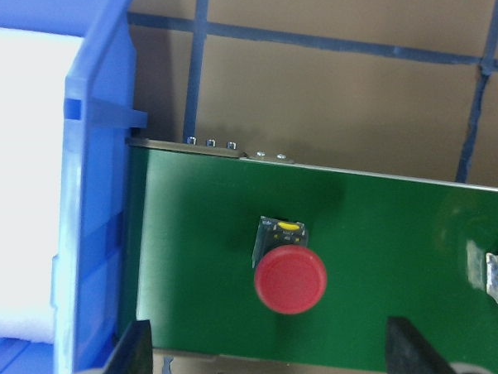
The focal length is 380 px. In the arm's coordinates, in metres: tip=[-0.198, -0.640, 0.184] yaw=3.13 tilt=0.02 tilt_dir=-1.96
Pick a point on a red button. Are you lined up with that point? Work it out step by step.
Red button: at (291, 275)
Going straight down, the gripper lands at: (256, 273)
Error right in the picture ≈ 0.021 m
Error up in the picture ≈ -0.001 m
Picture right, in the arm's axes = (cos(yaw), sin(yaw)) = (cos(3.13), sin(3.13)) = (-1.000, 0.012)
Picture up, in the arm's axes = (-sin(yaw), cos(yaw)) = (-0.012, -1.000)
Move = error right · picture right + error up · picture up = 0.021 · (-1.000, 0.012) + (-0.001) · (-0.012, -1.000) = (-0.021, 0.001) m
New position = tip + move = (-0.198, -0.640) + (-0.021, 0.001) = (-0.219, -0.639) m
Distance to move = √((-0.021)² + 0.001²) = 0.021 m
Lined up (within 0.02 m)? 0.021 ≥ 0.02, so no
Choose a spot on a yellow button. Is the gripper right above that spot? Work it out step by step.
Yellow button: at (287, 226)
Going straight down, the gripper lands at: (256, 273)
Error right in the picture ≈ 0.024 m
Error up in the picture ≈ 0.022 m
Picture right, in the arm's axes = (cos(yaw), sin(yaw)) = (cos(3.13), sin(3.13)) = (-1.000, 0.012)
Picture up, in the arm's axes = (-sin(yaw), cos(yaw)) = (-0.012, -1.000)
Move = error right · picture right + error up · picture up = 0.024 · (-1.000, 0.012) + 0.022 · (-0.012, -1.000) = (-0.024, -0.022) m
New position = tip + move = (-0.198, -0.640) + (-0.024, -0.022) = (-0.222, -0.662) m
Distance to move = √((-0.024)² + (-0.022)²) = 0.033 m
Lined up (within 0.02 m)? 0.033 ≥ 0.02, so no
